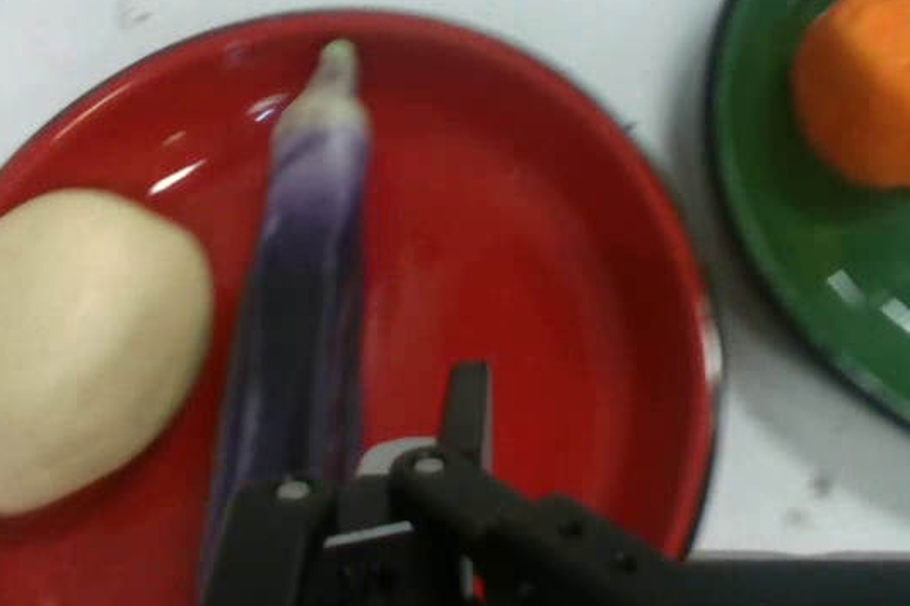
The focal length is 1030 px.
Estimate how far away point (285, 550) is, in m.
0.108
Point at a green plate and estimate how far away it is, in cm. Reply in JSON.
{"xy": [798, 244], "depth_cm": 31.9}
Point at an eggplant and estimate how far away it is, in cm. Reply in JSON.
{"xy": [313, 258], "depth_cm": 30.5}
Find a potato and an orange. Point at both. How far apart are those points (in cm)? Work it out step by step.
Potato: at (81, 343), depth: about 27.3 cm
Orange: at (907, 65), depth: about 29.1 cm
Offset in the image plane: about 23.5 cm
Depth offset = 29.1 - 27.3 = 1.8 cm
Distance = sqrt(offset in the image plane^2 + depth offset^2) = sqrt(23.5^2 + 1.8^2) = 23.6 cm
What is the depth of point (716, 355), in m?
0.287
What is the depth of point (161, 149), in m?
0.344
